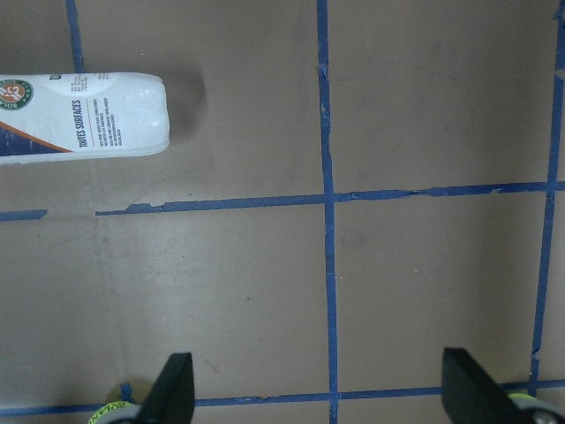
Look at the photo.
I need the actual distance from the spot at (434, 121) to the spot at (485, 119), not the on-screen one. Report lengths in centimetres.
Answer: approximately 5.3 cm
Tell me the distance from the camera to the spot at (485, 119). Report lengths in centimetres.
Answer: approximately 41.8 cm
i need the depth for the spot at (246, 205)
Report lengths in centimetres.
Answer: approximately 43.5 cm
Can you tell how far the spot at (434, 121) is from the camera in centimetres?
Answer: approximately 41.8 cm
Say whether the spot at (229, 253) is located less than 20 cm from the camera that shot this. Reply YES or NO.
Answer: NO
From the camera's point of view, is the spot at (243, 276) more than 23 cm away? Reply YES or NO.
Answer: YES
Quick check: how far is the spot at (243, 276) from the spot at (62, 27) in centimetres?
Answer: approximately 31.0 cm
